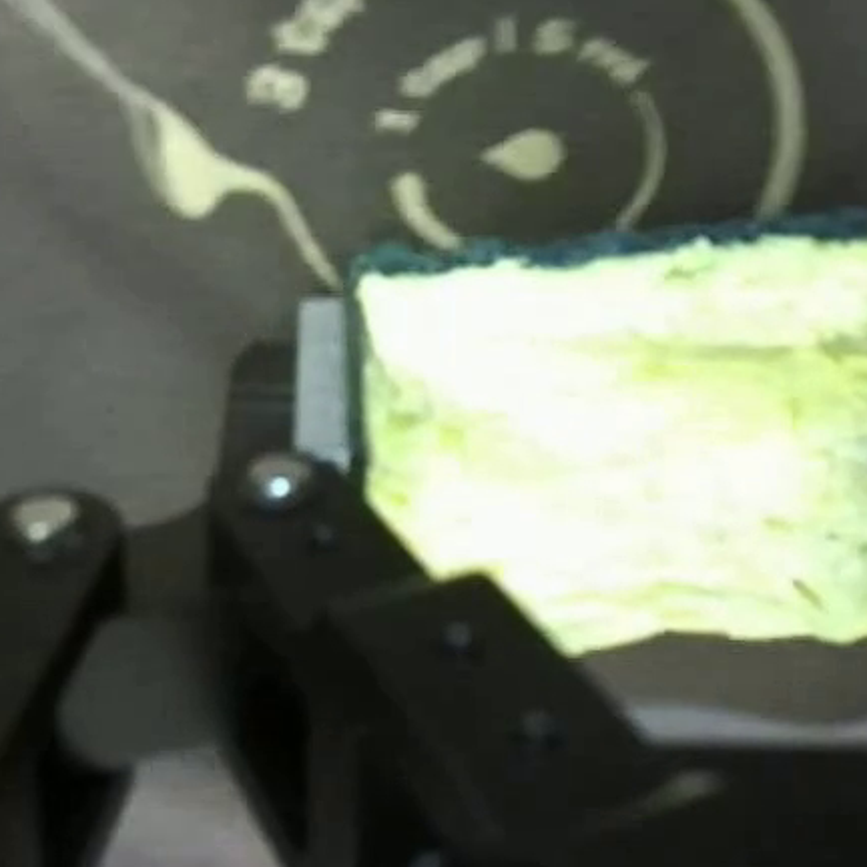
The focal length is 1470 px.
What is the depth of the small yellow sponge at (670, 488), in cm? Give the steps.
Actual size ≈ 4.3 cm
Endpoints: (653, 242), (681, 630)
Apparent size = √((681 − 653)² + (630 − 242)²) = 389 px
Depth = focal length × actual size / apparent size = 1470 × 4.3 / 389 = 16.2 cm
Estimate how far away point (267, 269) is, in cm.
17.5
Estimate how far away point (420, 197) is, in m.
0.169
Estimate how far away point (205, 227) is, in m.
0.173
